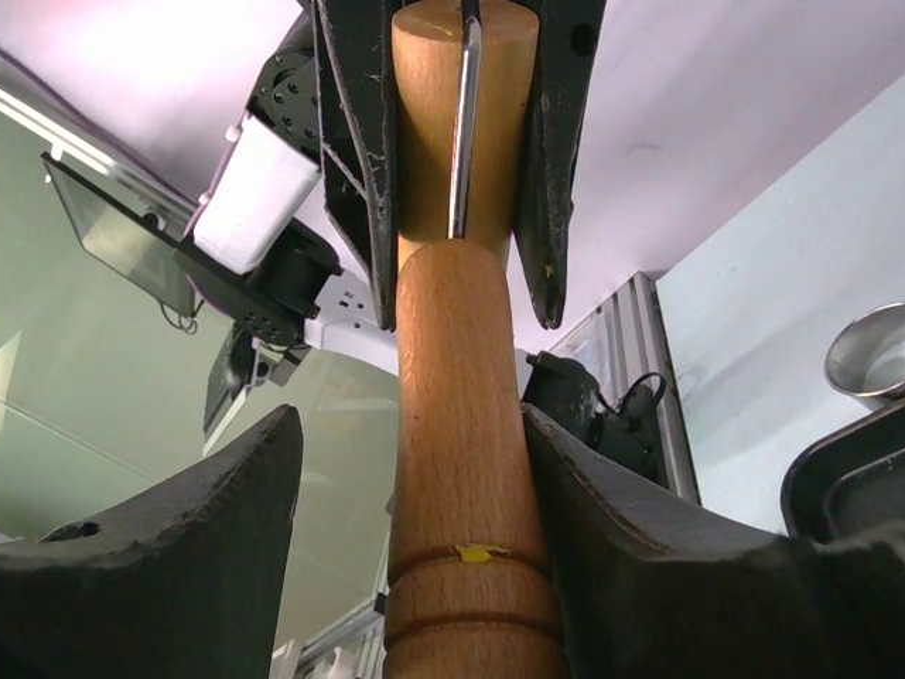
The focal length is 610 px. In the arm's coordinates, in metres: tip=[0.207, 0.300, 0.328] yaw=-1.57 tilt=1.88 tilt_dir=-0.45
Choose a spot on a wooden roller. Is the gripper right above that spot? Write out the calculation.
Wooden roller: pixel (473, 625)
Spot straight below the gripper: right of the image
Gap right in the image: about 0.004 m
Gap up in the image: about -0.065 m
Image right, in the arm's axes = (cos(yaw), sin(yaw)) = (cos(-1.57), sin(-1.57)) = (0.001, -1.000)
Image up, in the arm's axes = (-sin(yaw), cos(yaw)) = (1.000, 0.001)
Move = gap right * image right + gap up * image up = 0.004 * (0.001, -1.000) + (-0.065) * (1.000, 0.001) = (-0.065, -0.004) m
Target = tip + move = (0.207, 0.300) + (-0.065, -0.004) = (0.142, 0.296) m
Distance to move = sqrt((-0.065)^2 + (-0.004)^2) = 0.065 m
Lined up (within 0.02 m)? 0.065 >= 0.02, so no
